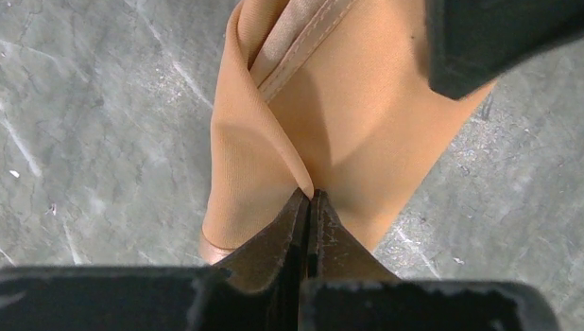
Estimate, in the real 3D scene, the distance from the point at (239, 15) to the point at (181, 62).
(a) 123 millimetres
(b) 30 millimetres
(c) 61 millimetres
b

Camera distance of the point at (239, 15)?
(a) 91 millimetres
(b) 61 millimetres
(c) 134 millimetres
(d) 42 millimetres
c

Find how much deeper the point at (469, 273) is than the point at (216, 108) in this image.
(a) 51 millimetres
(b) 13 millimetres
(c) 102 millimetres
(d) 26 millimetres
d

